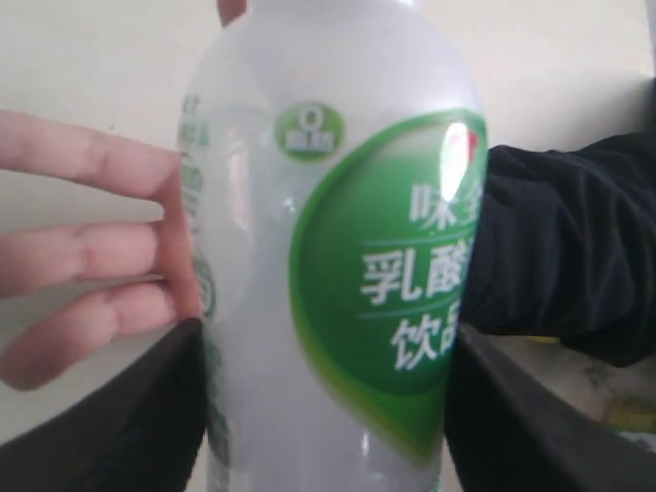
Work out how far the point at x=299, y=367 is from the camera's viewpoint. Round it. 9 cm
Give an estimate of the distance between the point at x=559, y=460 and the point at x=53, y=238. Round it. 13 cm
How far is the point at x=404, y=409 from me, looking through this camera? Round it. 10 cm
What's the range from the camera to the point at x=24, y=104? Round it. 23 cm
What's the distance from my viewpoint to the point at x=277, y=22? Round it. 9 cm
I'm trying to tell which is farther from the camera, the point at x=53, y=238 or the point at x=559, y=460. the point at x=53, y=238
